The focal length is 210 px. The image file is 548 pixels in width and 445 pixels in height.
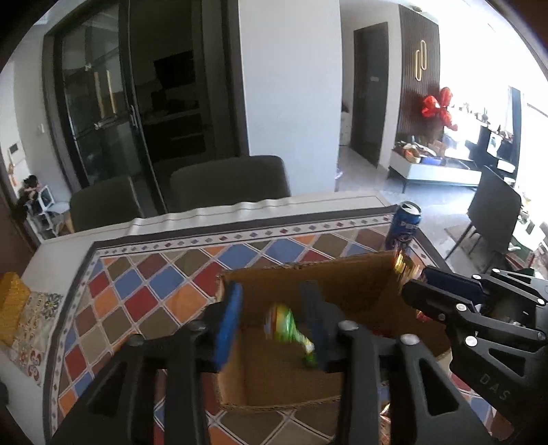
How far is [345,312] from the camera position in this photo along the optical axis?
0.985 ft

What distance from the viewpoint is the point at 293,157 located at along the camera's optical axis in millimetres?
1296

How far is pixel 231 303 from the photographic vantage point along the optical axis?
0.101 meters

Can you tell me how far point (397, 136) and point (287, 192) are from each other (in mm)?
2176

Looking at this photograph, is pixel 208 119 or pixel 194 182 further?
pixel 208 119

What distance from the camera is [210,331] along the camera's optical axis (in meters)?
0.079

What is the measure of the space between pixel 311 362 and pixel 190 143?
3248mm

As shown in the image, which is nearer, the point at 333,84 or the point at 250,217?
the point at 250,217

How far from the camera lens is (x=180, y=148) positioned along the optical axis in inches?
111.57

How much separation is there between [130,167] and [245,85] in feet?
3.330

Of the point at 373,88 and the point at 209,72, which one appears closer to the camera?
the point at 209,72

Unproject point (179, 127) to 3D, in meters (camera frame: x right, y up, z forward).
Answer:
(-1.373, 1.564, 2.644)

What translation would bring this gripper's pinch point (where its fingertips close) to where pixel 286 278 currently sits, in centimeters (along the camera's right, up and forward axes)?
(1.7, -1.6, 9.6)

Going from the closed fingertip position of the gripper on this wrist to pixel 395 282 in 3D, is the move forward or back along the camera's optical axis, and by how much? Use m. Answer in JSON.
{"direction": "forward", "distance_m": 0.114}

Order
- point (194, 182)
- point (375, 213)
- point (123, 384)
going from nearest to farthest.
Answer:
point (123, 384)
point (375, 213)
point (194, 182)

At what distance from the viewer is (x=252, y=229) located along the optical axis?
0.510 meters

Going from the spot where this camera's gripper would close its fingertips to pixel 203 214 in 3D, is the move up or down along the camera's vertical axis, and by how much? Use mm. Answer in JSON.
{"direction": "up", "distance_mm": 87}

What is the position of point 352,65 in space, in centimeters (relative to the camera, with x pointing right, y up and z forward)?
(124.4, 257.4, 229.0)

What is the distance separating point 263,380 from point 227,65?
135.3cm

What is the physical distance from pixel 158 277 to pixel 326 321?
42.2 centimetres

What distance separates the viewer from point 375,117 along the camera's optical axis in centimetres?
238.1

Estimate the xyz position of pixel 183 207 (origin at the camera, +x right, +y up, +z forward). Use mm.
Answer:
(-267, 77, 600)

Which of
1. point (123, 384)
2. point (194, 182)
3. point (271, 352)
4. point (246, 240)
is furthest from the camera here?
point (194, 182)

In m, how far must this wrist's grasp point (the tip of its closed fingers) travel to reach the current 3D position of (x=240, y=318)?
0.177

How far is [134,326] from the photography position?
307 mm

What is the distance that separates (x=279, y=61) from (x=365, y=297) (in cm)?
121.4

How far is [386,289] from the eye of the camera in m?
0.264
